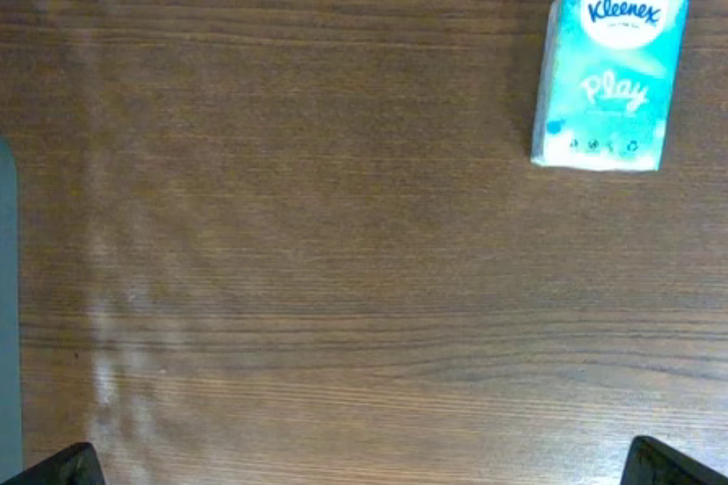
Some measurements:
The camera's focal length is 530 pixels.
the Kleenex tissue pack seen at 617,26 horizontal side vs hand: right
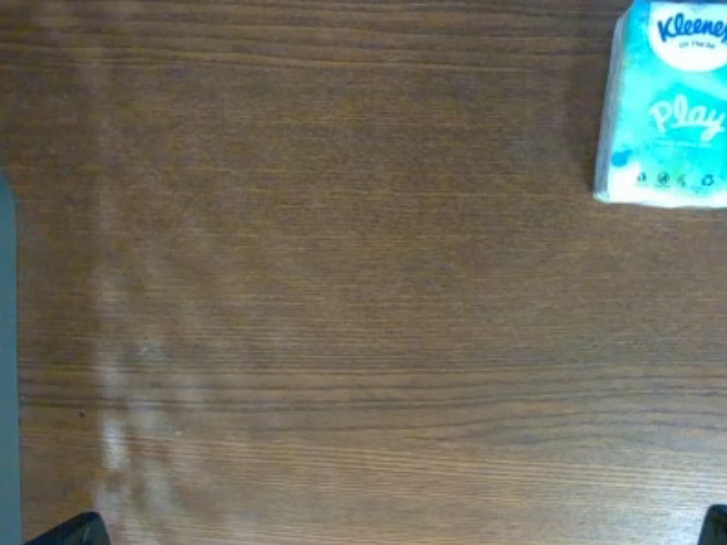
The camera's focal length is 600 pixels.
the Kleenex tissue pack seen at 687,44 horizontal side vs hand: right
